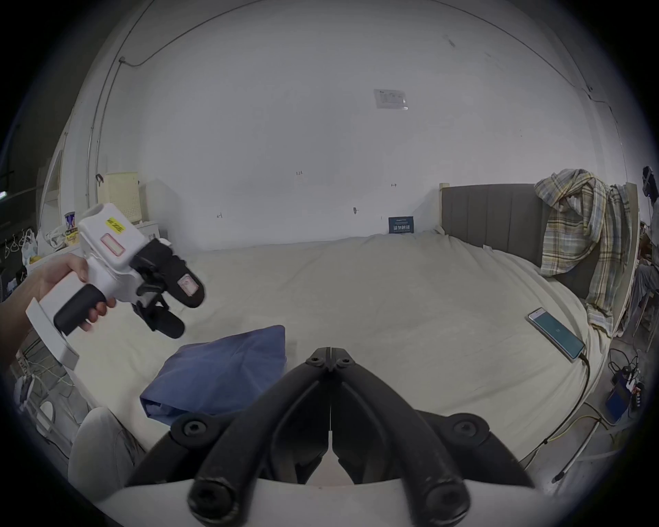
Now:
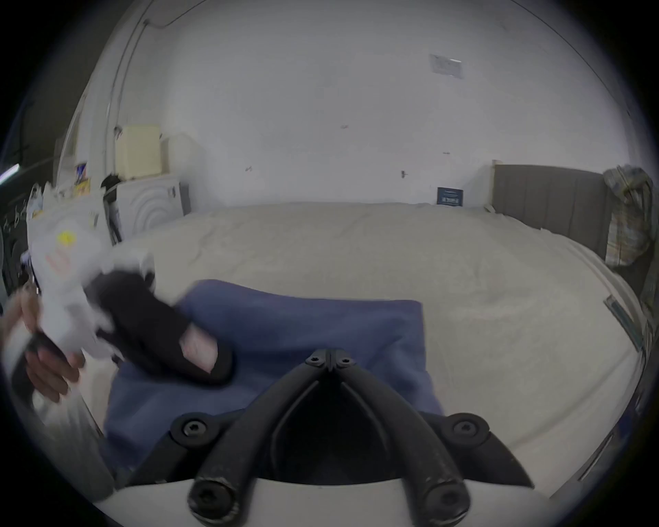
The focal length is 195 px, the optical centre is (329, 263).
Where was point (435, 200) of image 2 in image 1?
[387, 229]
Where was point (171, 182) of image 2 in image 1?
[151, 229]
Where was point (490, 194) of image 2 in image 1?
[439, 216]
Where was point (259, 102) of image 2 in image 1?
[224, 152]
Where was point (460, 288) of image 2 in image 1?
[353, 325]
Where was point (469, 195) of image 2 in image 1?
[419, 220]
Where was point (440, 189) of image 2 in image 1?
[390, 219]
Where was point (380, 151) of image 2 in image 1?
[332, 192]
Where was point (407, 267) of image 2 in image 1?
[321, 311]
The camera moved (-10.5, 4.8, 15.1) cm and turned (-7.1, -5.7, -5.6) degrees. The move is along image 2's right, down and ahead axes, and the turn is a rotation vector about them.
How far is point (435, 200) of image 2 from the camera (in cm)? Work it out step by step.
Match in image 1: (387, 229)
Lens distortion: too large to triangulate
Estimated depth ≈ 102.0 cm
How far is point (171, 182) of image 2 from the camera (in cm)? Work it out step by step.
Match in image 1: (151, 229)
Lens distortion: too large to triangulate
Estimated depth ≈ 103.6 cm
